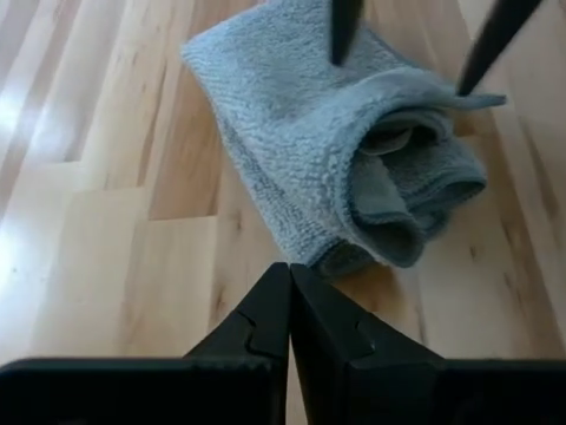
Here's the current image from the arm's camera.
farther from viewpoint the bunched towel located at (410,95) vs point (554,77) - Point (554,77).
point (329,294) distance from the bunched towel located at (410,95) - 84 millimeters.
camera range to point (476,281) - 150 millimeters.
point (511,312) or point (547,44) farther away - Point (547,44).
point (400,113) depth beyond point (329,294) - 52 millimeters.
